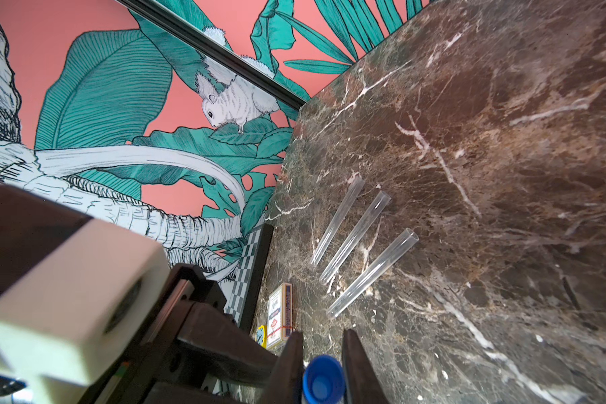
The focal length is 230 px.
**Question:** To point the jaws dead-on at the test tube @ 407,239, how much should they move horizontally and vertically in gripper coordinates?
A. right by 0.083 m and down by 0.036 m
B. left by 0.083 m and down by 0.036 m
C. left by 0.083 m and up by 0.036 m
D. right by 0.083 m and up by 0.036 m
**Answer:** A

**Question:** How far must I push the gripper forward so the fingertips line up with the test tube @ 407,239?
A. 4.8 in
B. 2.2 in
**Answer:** A

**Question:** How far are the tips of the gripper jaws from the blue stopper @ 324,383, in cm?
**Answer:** 1.8 cm

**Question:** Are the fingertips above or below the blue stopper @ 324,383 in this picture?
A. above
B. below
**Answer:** A

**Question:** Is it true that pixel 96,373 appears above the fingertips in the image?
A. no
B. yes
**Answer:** A

